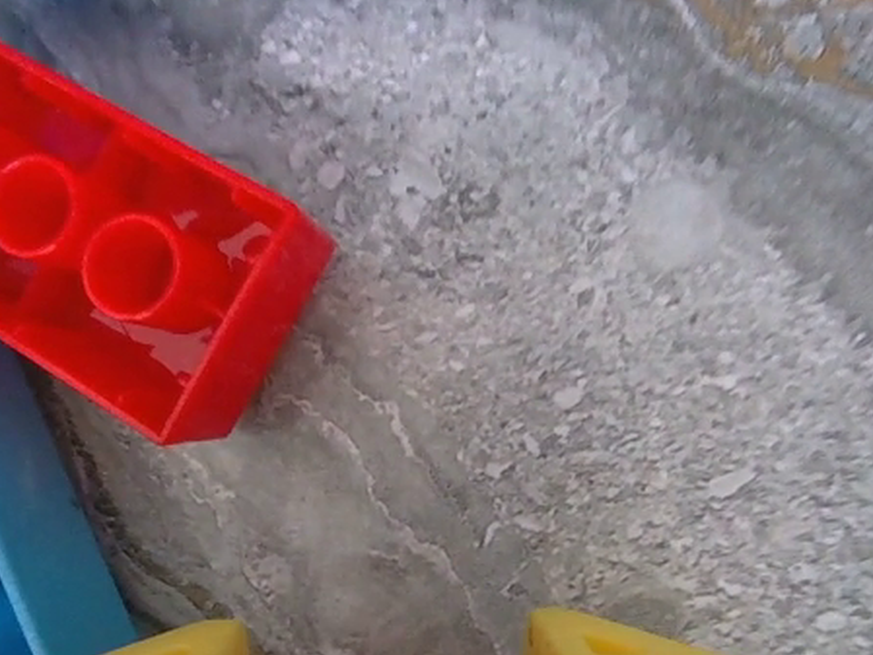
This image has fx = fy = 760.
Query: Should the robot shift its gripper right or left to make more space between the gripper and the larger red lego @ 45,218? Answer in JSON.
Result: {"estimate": "right"}
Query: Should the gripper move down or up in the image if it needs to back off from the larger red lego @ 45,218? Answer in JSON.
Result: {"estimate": "down"}
